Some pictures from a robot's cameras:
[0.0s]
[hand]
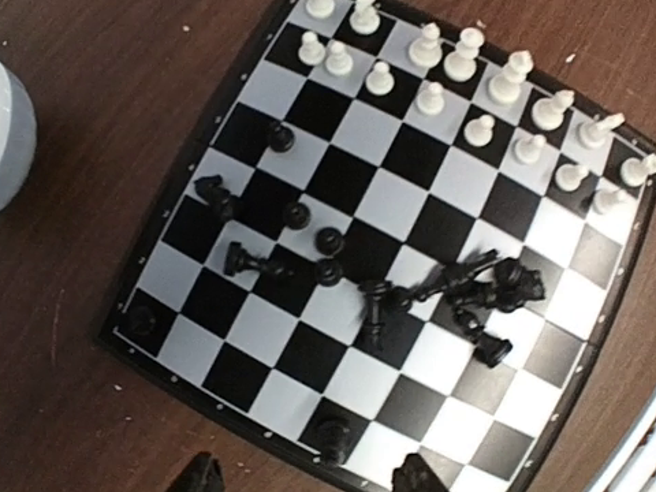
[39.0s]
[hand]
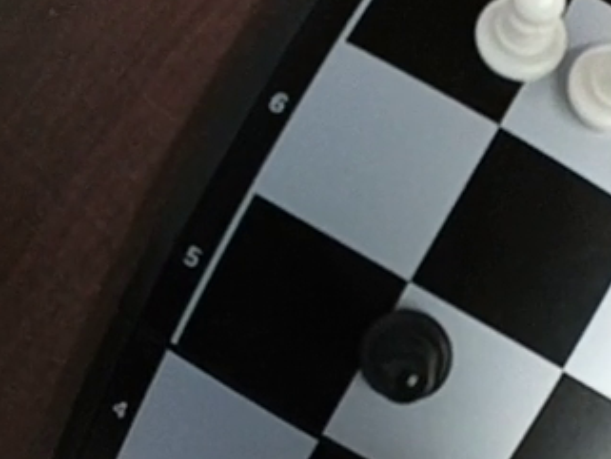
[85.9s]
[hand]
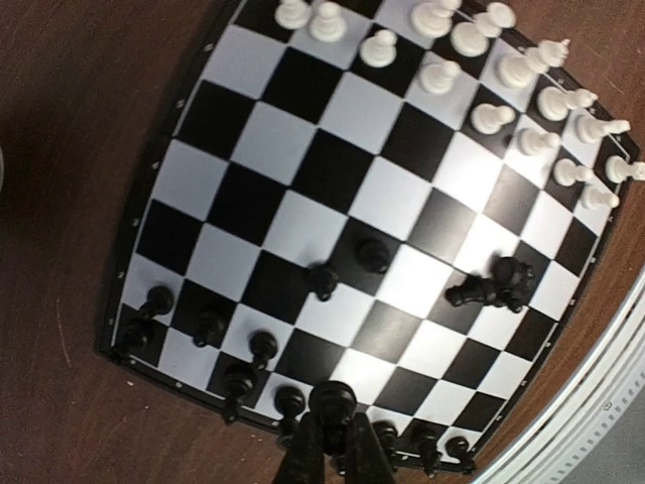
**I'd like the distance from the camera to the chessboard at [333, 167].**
roughly 158mm

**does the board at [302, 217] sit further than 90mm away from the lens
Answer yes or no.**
yes

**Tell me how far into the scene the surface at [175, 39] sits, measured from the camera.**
roughly 151mm

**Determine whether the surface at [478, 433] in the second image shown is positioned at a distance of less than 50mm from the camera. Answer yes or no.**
no

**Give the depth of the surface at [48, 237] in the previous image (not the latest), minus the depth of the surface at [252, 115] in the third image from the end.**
-125mm

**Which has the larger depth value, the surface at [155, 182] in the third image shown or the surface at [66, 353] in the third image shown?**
the surface at [66, 353] in the third image shown

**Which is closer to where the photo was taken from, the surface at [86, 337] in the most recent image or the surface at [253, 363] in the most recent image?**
the surface at [253, 363] in the most recent image

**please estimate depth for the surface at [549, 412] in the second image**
roughly 104mm

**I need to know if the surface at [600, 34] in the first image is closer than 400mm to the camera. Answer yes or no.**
yes

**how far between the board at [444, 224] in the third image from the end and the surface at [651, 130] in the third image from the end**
roughly 181mm

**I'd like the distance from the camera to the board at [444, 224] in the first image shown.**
roughly 253mm

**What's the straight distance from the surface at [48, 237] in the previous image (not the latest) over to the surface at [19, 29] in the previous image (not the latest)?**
roughly 52mm

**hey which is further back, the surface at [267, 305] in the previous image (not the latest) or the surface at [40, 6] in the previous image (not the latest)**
the surface at [40, 6] in the previous image (not the latest)

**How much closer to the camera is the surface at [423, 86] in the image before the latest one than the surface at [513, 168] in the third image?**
53mm

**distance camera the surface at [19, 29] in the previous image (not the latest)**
roughly 144mm

